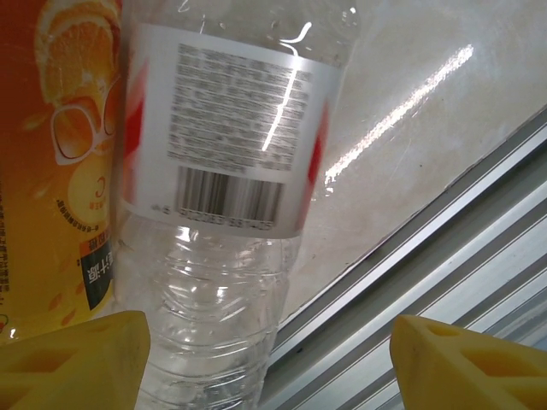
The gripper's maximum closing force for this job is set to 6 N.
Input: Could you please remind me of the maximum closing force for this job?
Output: The maximum closing force is set to 6 N.
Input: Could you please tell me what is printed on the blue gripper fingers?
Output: The gripper fingers are yellow, not blue.
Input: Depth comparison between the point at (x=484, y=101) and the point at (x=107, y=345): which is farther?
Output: That would be the point at (x=484, y=101).
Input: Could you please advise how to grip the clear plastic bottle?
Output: Please grip it gently around the middle, as thin plastic can dent if squeezed too hard.
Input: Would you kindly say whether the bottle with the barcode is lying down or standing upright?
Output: It appears to be lying down on its side.
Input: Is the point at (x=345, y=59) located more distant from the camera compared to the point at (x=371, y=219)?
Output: Nope
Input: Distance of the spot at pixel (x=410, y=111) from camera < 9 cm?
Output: Nope
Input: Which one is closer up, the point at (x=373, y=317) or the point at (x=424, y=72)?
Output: The point at (x=424, y=72) is closer.
